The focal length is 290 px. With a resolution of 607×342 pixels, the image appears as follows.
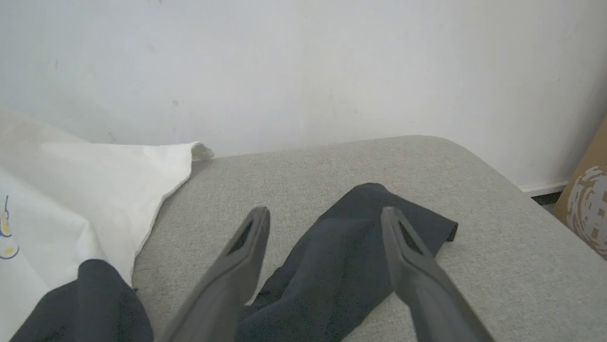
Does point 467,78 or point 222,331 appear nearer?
point 222,331

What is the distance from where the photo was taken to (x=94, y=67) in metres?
0.49

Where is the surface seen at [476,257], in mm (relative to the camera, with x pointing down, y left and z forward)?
(73, -147, 226)

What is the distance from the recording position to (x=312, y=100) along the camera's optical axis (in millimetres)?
542

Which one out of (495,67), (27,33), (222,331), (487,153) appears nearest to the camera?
(222,331)

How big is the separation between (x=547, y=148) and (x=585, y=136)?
0.322 ft

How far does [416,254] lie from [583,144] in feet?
2.86

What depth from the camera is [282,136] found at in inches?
22.60

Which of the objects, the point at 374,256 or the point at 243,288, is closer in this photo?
the point at 243,288

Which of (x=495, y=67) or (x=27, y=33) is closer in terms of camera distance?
(x=27, y=33)

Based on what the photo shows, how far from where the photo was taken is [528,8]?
0.49 metres

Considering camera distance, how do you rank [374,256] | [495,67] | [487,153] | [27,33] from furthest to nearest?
[487,153]
[495,67]
[27,33]
[374,256]

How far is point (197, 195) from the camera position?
1.097ft

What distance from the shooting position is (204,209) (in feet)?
1.01

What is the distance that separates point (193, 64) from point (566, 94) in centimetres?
74.0

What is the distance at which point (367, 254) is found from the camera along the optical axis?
0.744 feet

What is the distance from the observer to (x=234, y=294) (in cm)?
7.7

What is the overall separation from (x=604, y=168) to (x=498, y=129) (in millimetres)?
268

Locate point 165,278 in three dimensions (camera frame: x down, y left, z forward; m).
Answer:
(0.085, 0.110, 0.230)

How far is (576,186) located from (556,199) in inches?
4.20

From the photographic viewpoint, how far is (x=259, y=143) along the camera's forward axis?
577mm

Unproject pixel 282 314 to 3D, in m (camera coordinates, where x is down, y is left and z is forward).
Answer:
(0.090, 0.014, 0.174)

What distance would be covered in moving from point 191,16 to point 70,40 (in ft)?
0.61
